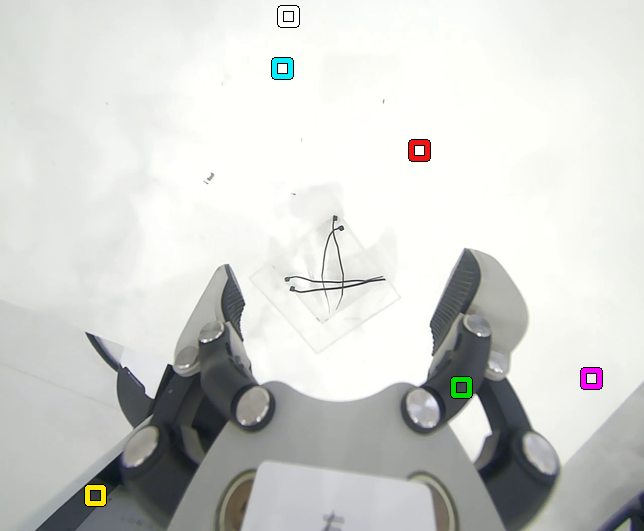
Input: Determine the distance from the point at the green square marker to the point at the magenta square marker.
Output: 32.9 cm
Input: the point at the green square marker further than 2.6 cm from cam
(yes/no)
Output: Yes
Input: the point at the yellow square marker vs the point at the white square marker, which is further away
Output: The point at the yellow square marker
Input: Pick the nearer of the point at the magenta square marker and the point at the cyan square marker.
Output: The point at the cyan square marker
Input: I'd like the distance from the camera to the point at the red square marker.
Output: 19.9 cm
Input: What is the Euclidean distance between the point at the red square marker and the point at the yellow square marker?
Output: 72.0 cm
